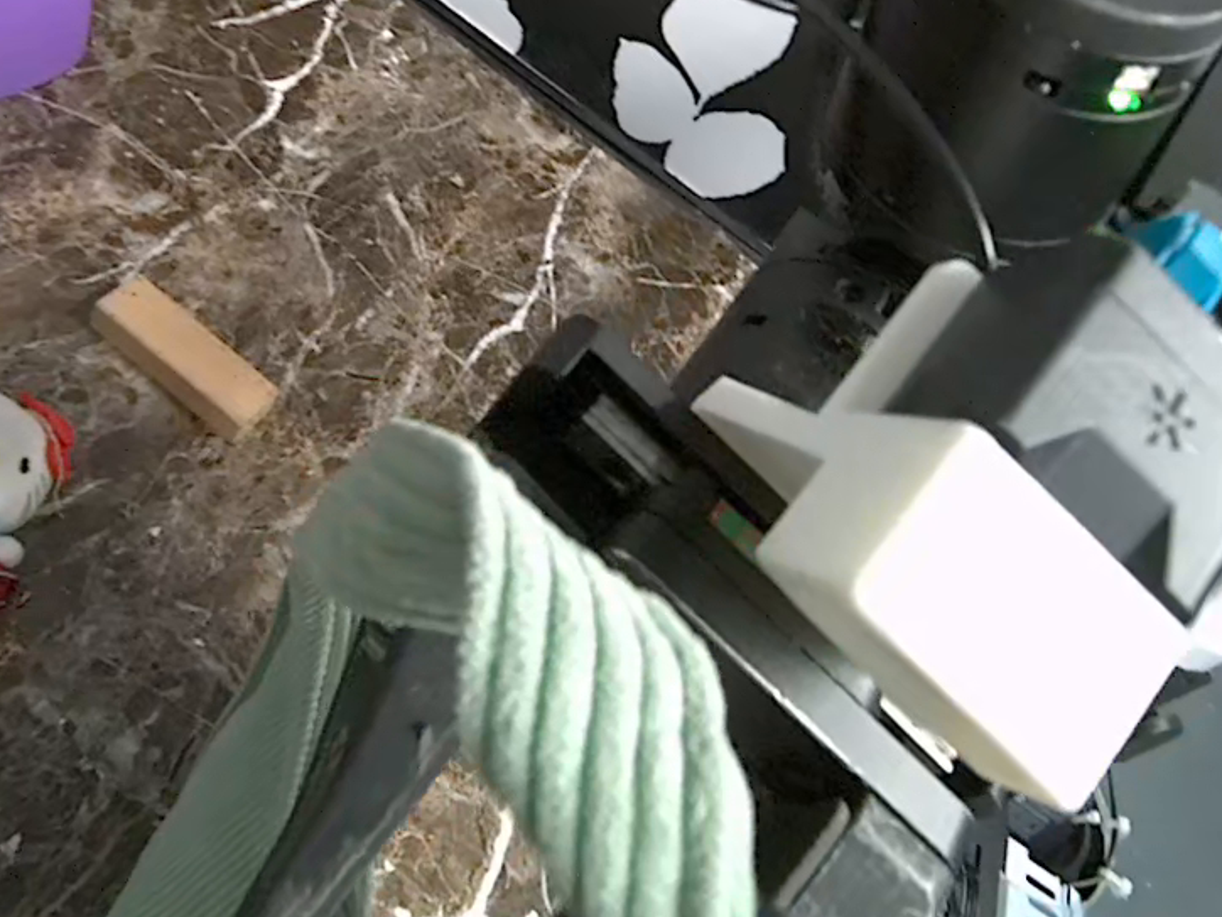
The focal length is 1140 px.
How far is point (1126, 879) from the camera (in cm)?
57.8
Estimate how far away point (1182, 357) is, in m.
0.11
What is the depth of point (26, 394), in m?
0.41
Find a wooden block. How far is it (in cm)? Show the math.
Location: (149, 326)
Opposite edges: (106, 296), (259, 418)
Apparent size = √((259 − 106)² + (418 − 296)²) = 196 px
Physical size ≈ 7.7 cm
Distance = focal length × physical size ÷ apparent size = 1140 × 7.7 ÷ 196 = 44.8 cm
